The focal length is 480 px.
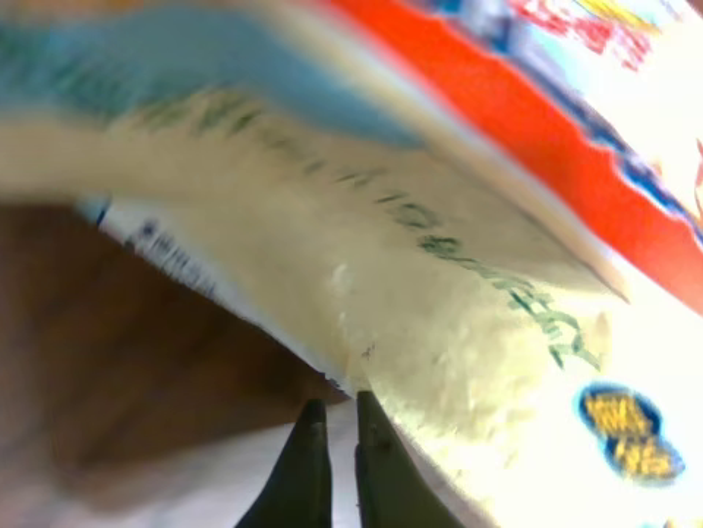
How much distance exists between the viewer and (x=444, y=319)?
123 millimetres

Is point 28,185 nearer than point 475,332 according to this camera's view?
Yes

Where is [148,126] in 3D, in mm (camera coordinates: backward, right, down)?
(-98, -43, -29)

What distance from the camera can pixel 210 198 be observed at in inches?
4.04

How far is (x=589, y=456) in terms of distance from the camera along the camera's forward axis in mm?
138

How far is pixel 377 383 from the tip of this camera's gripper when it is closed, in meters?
0.023

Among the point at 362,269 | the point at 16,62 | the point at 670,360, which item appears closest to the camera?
the point at 16,62

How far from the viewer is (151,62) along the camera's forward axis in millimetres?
96

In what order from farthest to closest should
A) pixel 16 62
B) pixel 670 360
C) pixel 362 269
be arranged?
pixel 670 360 > pixel 362 269 > pixel 16 62

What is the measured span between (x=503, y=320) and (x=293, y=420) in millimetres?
61

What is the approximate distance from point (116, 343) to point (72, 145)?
0.134ft

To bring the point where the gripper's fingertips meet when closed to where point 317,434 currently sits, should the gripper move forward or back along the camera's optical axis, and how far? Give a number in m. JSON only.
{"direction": "back", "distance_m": 0.020}

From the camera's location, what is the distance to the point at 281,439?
0.346ft

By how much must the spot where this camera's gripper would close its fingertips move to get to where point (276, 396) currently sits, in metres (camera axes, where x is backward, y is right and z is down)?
(-0.011, -0.012, -0.005)

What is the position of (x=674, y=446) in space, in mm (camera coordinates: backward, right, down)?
(-149, 98, 55)

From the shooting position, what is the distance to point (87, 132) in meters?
0.094

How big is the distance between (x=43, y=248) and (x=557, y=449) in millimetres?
136

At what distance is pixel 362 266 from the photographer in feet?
0.382

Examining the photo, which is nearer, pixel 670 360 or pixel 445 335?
pixel 445 335

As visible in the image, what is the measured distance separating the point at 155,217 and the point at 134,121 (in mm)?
21

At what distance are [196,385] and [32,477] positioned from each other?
0.035m

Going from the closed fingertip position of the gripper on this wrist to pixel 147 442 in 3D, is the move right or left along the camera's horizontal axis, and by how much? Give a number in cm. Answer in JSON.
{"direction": "left", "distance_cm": 3.7}

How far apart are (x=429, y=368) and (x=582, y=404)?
0.164 ft

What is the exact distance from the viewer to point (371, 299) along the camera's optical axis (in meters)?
0.117

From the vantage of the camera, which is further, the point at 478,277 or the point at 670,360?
the point at 670,360

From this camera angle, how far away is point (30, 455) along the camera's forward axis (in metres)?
0.088

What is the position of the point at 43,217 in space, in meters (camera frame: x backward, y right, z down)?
(-0.088, -0.060, -0.009)
